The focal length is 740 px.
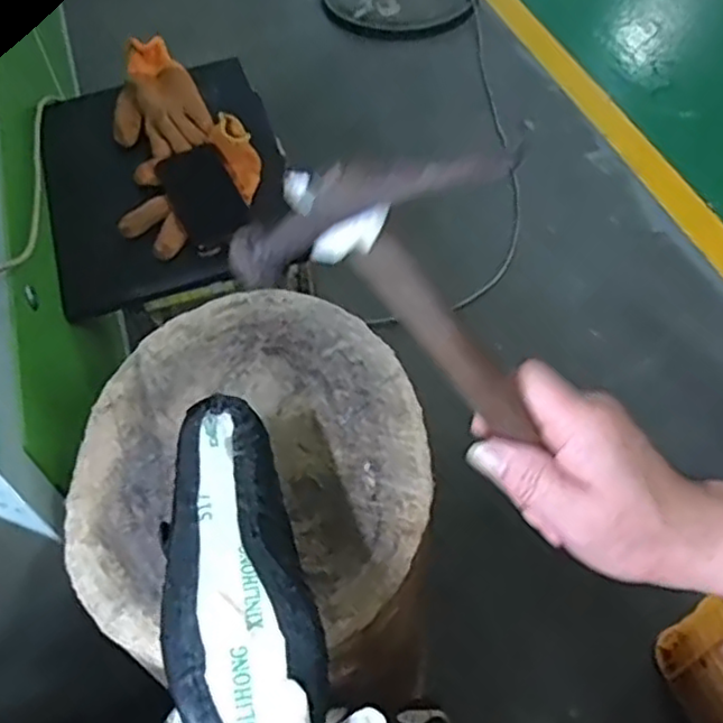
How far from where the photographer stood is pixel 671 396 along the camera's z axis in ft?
4.370

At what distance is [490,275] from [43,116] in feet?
2.836

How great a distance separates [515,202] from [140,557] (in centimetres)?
124.8

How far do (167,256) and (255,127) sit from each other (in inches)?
10.89

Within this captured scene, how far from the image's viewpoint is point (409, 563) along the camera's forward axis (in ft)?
1.721

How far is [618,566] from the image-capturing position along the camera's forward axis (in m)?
0.359

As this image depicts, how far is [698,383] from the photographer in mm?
1349

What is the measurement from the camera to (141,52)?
3.313ft

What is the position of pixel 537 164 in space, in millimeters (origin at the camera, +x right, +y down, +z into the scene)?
(385, -431, 1631)

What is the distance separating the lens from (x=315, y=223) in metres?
0.321

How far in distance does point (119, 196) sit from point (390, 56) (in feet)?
4.380

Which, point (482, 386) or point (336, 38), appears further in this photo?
point (336, 38)

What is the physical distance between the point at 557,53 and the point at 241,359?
1636 millimetres

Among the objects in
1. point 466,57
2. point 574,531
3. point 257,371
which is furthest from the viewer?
point 466,57

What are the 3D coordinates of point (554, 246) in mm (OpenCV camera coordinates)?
(392, -235, 1519)

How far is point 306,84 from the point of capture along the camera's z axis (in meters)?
2.233

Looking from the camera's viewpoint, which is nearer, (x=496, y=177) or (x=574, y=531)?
(x=574, y=531)

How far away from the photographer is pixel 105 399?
24.41 inches

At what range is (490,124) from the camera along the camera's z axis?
181.9 centimetres

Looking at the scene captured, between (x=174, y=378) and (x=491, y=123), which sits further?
(x=491, y=123)

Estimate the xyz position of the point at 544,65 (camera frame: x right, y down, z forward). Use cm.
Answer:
(46.4, -75.2, 189.4)

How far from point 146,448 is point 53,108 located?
62.8 centimetres

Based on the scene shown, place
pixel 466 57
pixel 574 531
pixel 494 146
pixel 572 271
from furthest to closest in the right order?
pixel 466 57 → pixel 494 146 → pixel 572 271 → pixel 574 531
